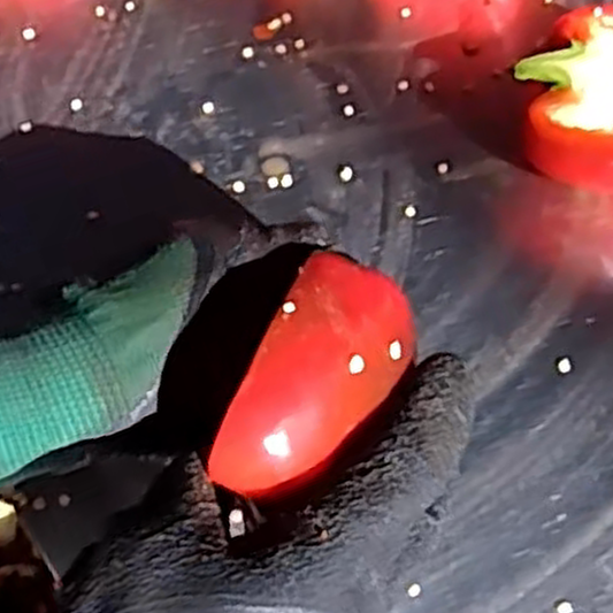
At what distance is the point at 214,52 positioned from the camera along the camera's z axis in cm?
46.9

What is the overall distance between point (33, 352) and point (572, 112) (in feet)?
0.845

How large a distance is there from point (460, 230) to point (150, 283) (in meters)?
0.183

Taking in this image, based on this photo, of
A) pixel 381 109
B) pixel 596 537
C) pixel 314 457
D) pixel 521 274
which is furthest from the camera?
pixel 381 109

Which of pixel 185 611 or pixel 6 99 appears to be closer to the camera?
pixel 185 611

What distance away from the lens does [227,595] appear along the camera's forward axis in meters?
0.221

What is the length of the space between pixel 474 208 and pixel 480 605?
0.181m

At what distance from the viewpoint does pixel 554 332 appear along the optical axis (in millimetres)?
393

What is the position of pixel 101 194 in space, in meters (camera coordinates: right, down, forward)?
(-0.095, -0.052, 0.424)

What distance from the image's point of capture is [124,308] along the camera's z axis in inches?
11.07

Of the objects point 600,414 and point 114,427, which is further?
point 600,414

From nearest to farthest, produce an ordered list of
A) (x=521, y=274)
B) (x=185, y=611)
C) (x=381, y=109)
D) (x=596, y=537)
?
(x=185, y=611), (x=596, y=537), (x=521, y=274), (x=381, y=109)

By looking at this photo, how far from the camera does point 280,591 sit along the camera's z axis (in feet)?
0.730

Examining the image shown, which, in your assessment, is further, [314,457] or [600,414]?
[600,414]

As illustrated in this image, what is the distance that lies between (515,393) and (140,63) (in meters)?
0.249

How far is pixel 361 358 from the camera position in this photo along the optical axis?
0.861ft

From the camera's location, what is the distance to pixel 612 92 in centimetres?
40.6

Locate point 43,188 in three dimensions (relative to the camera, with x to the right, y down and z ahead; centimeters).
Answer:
(-12.3, -5.6, 42.6)

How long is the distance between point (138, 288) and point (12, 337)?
4.1cm

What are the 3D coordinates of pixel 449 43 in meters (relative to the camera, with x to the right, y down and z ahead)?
(0.075, -0.138, 0.478)

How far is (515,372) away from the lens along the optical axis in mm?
384

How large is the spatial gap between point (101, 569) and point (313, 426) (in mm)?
67

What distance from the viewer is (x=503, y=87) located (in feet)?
1.519
